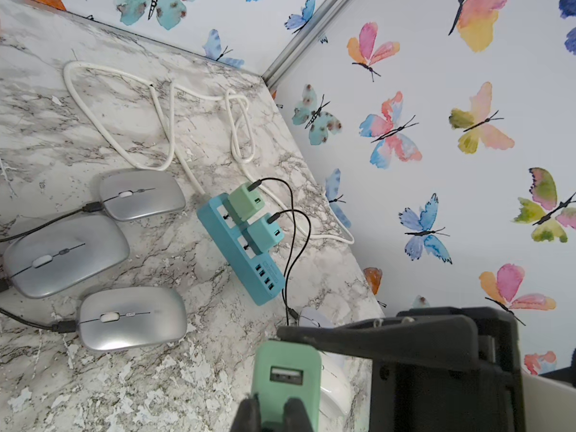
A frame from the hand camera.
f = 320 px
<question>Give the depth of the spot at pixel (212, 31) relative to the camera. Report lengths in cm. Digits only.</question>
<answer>66.2</answer>
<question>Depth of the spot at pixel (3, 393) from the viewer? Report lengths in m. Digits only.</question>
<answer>0.229</answer>
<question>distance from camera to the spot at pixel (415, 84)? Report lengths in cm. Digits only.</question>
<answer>71.4</answer>
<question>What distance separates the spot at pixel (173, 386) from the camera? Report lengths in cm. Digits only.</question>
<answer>32.6</answer>
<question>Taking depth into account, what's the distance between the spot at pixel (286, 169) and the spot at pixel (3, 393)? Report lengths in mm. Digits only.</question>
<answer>568</answer>
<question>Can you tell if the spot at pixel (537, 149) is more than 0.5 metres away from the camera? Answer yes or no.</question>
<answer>yes</answer>
